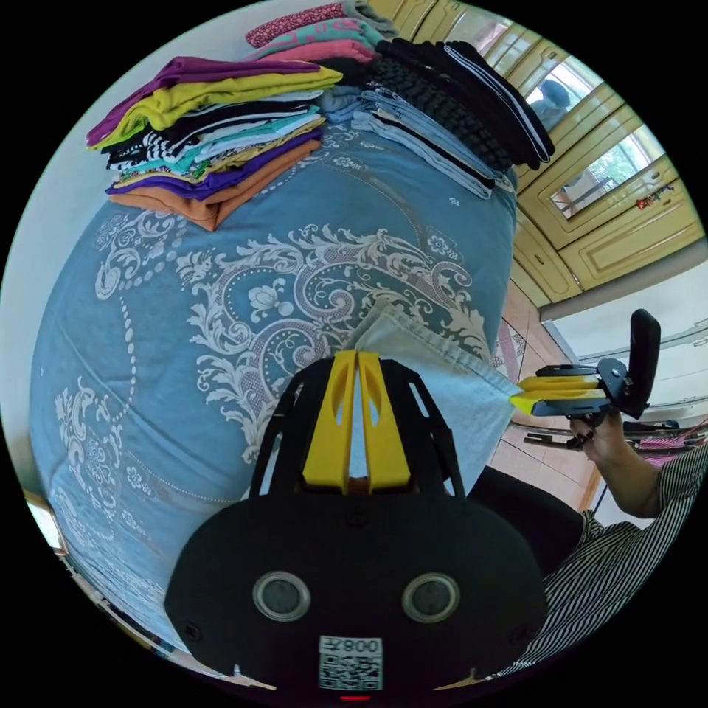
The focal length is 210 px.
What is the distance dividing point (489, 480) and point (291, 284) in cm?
64.6

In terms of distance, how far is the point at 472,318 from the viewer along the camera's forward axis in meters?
0.446

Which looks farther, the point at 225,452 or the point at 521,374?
the point at 521,374

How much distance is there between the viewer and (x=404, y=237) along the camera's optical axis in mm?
441

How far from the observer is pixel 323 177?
0.418m

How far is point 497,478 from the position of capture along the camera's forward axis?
16.18 inches

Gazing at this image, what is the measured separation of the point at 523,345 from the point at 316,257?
84.85 inches

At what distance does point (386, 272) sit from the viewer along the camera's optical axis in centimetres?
42.0

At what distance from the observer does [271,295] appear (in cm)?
36.7

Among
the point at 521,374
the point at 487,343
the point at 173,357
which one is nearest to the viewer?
the point at 173,357

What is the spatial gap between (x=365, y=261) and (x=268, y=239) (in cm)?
21.7

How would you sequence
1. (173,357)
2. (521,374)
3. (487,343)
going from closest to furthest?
1. (173,357)
2. (487,343)
3. (521,374)

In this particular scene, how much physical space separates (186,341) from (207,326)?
0.178ft

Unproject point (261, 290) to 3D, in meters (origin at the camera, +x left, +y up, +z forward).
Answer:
(0.186, 0.138, 0.364)

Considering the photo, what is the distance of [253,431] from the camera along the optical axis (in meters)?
0.336

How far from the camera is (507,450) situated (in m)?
1.493

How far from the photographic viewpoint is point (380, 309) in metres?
0.395

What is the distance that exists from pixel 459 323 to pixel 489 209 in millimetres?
541

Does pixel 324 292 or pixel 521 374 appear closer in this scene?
pixel 324 292

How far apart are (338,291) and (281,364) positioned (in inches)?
7.02

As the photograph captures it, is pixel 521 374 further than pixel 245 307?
Yes

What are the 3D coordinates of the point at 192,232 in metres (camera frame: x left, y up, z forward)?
(0.383, 0.299, 0.334)

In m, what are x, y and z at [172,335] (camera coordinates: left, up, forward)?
(0.373, 0.053, 0.317)
